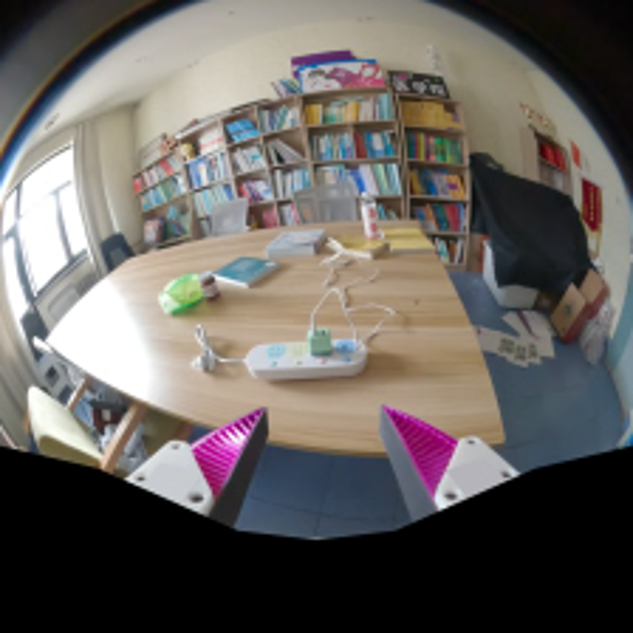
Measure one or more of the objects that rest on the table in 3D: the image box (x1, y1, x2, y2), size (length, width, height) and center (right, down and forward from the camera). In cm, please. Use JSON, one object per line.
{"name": "white power strip", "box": [246, 339, 367, 381], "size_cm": [23.2, 7.2, 3.8], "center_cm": [-1.9, 9.0, 47.2]}

